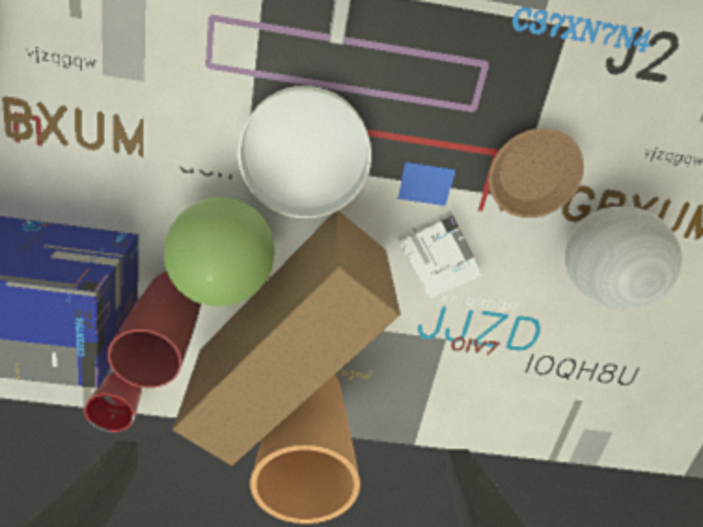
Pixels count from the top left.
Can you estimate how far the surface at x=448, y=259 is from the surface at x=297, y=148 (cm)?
12.5
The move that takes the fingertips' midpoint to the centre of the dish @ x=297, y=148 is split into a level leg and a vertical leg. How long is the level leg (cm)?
1.2
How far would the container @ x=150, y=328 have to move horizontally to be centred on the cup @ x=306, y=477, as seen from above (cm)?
12.6
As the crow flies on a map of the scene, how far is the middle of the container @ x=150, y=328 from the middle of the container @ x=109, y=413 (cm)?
10.0
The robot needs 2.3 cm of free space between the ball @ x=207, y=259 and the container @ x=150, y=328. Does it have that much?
nope
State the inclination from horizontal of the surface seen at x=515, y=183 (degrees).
1
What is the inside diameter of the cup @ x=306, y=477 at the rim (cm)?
6.1
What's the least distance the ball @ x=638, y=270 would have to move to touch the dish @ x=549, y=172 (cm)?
1.5
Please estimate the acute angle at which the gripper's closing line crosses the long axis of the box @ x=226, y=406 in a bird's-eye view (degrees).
49
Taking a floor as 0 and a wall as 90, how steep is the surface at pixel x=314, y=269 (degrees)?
90
